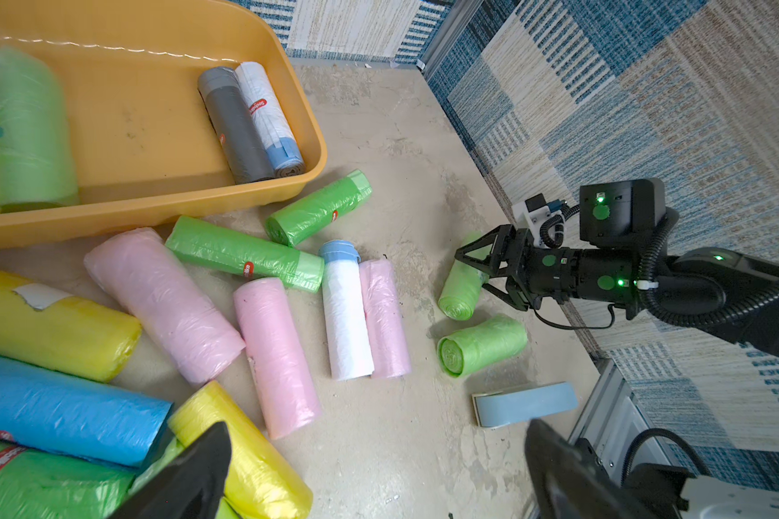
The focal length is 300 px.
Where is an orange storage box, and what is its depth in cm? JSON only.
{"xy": [129, 53], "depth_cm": 34.4}
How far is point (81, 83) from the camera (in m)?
0.308
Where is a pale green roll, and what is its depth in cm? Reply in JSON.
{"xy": [476, 346], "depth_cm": 38.5}
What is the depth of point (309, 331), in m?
0.337
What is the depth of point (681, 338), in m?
0.513
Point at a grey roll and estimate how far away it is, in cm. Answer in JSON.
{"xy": [246, 154], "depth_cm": 33.6}
